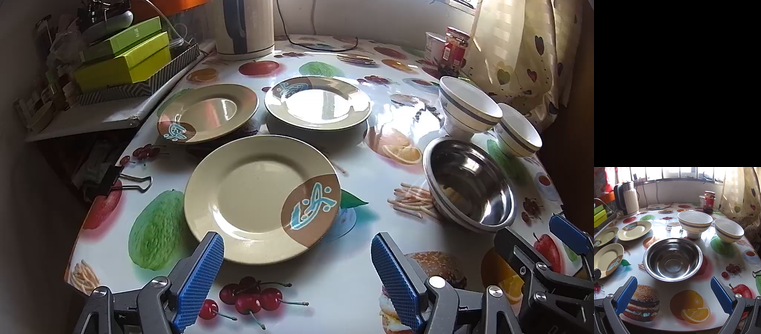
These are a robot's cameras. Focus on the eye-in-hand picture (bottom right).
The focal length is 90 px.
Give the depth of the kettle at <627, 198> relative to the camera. 16.1 inches.
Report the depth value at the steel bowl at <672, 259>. Maybe 9.0 inches.
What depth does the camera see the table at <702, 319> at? 4.8 inches, roughly.
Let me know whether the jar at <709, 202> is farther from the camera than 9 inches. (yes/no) yes
